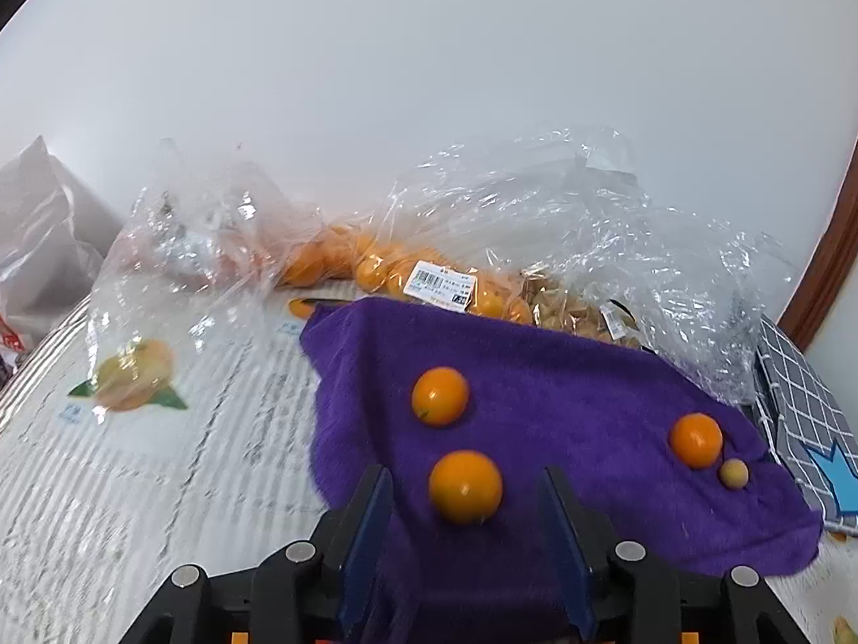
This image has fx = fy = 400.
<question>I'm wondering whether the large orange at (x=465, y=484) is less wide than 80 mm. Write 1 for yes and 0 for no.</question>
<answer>1</answer>
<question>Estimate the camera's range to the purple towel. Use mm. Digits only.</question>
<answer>293</answer>
